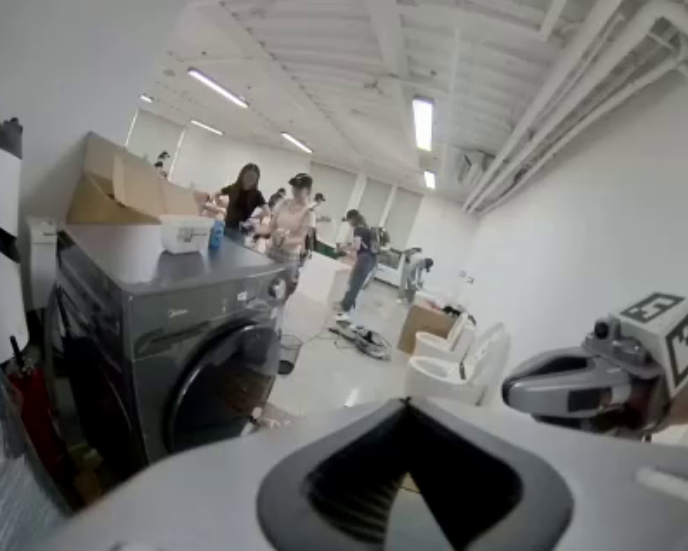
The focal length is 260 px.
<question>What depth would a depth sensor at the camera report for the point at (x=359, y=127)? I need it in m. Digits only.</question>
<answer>4.04</answer>
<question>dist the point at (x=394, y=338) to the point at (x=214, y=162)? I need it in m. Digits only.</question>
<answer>5.34</answer>
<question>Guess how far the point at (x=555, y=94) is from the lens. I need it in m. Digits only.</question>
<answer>1.08</answer>
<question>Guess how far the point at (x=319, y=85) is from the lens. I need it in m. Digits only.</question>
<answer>3.04</answer>
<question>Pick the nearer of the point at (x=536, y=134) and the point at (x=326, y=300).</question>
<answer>point at (x=536, y=134)</answer>
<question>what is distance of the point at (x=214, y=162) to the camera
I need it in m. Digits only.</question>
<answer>5.46</answer>
